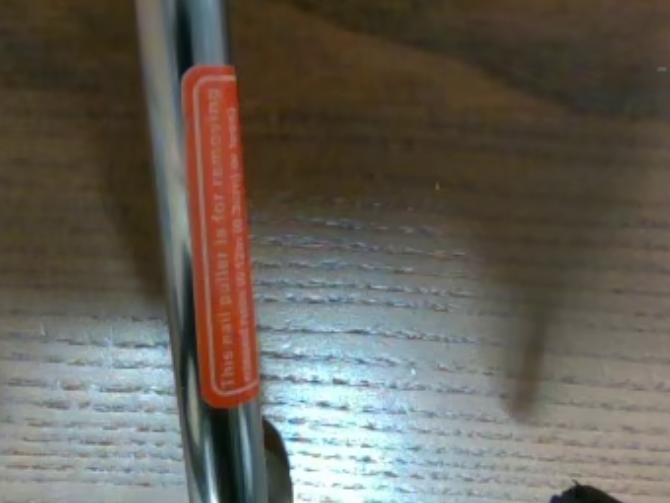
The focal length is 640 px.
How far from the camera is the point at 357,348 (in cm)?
10.5

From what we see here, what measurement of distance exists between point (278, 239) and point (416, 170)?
22 mm

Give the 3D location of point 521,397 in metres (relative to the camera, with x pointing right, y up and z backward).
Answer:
(0.031, -0.025, -0.113)

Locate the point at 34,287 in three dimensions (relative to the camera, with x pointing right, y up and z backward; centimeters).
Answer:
(-4.6, -0.5, -9.3)

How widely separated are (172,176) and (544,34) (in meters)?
0.057

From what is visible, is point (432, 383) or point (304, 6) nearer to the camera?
point (304, 6)

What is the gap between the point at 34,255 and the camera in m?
0.092

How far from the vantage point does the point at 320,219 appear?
0.097 meters

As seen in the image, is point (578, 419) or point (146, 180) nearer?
point (146, 180)

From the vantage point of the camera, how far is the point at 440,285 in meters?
0.104

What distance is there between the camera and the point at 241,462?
0.224ft

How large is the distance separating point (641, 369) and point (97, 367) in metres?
0.091

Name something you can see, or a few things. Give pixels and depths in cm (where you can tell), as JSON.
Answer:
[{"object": "shaft", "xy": [166, 233]}, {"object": "table", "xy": [584, 332], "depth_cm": 11.1}]

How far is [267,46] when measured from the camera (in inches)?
3.44

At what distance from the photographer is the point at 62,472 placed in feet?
0.346

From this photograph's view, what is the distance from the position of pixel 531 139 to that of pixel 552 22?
0.015 m

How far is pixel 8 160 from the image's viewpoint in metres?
0.086

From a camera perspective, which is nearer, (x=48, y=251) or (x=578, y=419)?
(x=48, y=251)
